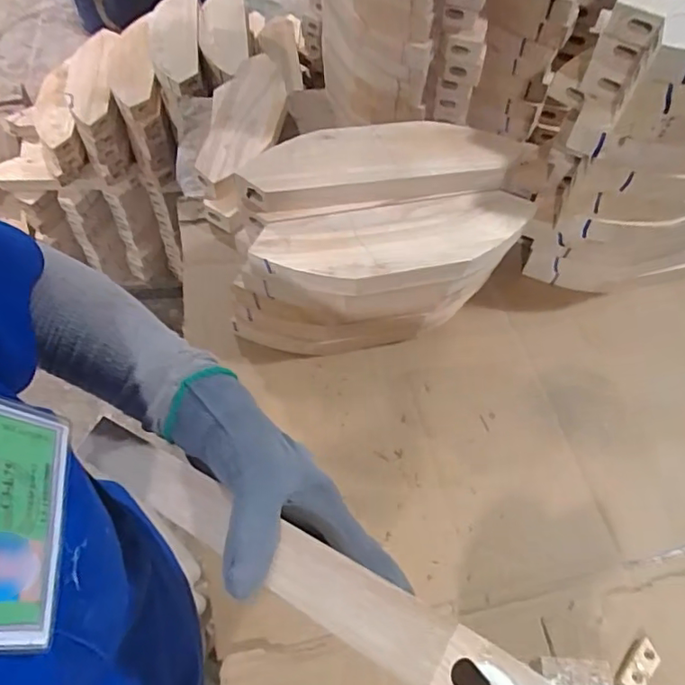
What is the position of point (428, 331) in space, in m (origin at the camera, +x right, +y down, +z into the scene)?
(0.113, -0.014, 0.743)

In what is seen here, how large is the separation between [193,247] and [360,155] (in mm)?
310

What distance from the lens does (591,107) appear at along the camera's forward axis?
24.53 inches

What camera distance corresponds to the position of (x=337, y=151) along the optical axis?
0.66m

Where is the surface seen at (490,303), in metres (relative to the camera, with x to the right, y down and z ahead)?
(0.210, -0.055, 0.801)

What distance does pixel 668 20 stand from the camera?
0.55 metres

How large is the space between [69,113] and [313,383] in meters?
0.95

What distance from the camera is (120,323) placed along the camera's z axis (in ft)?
1.21

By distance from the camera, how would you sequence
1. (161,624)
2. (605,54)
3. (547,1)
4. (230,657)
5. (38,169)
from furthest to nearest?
(38,169) > (547,1) > (605,54) > (230,657) > (161,624)

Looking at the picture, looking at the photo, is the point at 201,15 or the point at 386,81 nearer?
the point at 386,81

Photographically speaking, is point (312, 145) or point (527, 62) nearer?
point (312, 145)

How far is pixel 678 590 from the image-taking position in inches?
23.19

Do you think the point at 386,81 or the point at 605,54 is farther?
the point at 386,81

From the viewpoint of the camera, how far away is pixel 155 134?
1.21m

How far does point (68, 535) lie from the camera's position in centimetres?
25.6

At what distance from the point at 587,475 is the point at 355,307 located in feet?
1.08

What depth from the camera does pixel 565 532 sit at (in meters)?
0.61

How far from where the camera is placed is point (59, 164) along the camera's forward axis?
1.27 meters

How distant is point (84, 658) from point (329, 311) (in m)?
0.45

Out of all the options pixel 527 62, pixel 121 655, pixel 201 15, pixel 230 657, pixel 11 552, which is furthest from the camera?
pixel 201 15

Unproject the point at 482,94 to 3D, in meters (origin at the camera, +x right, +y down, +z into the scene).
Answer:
(0.228, -0.405, 0.921)

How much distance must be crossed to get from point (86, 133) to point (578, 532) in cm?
119.9
